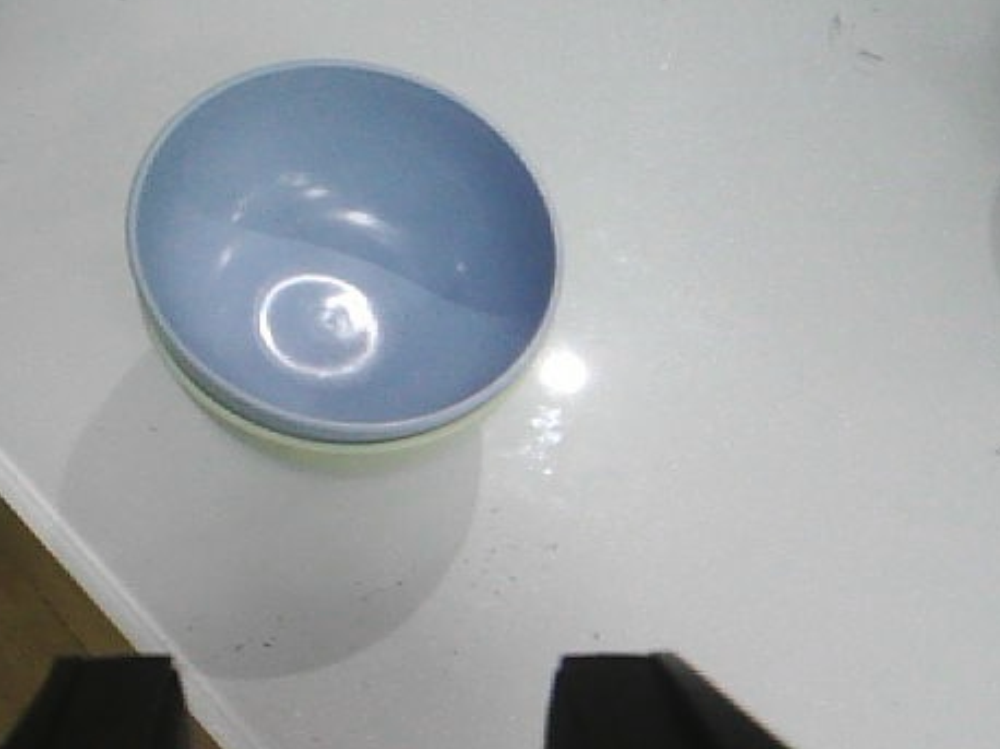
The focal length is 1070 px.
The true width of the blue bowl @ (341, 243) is 0.132 meters.
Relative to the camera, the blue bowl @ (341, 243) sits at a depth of 0.388 meters.
